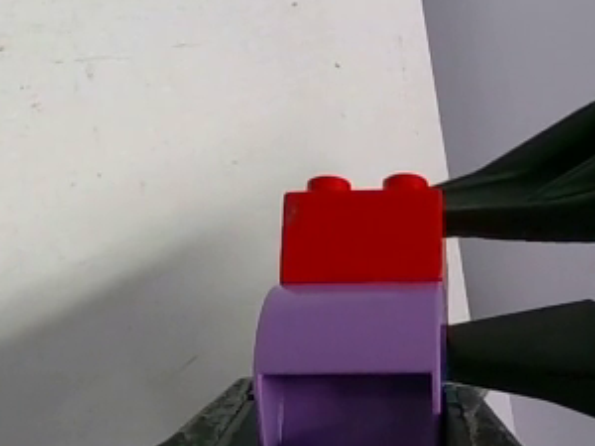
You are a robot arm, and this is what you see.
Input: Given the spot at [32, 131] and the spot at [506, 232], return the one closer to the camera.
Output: spot at [506, 232]
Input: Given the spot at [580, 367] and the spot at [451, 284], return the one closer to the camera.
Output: spot at [580, 367]
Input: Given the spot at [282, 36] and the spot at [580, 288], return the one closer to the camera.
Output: spot at [282, 36]
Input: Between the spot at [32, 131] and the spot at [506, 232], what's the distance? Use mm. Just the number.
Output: 184
